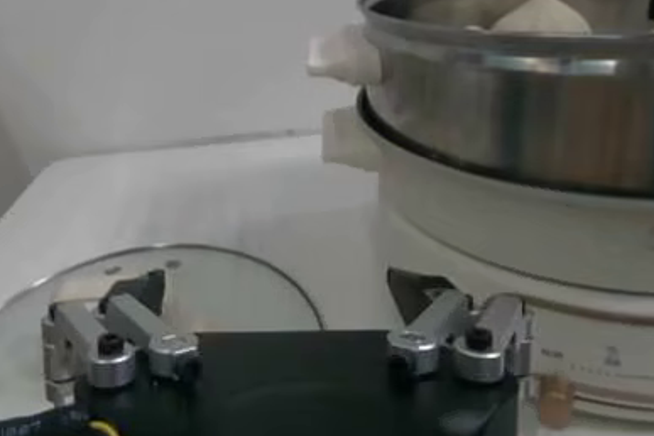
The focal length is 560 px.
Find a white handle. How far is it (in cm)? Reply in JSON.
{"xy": [342, 56], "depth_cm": 33.8}
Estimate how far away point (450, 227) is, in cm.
31.4
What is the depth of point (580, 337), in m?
0.28
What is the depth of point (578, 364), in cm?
28.6
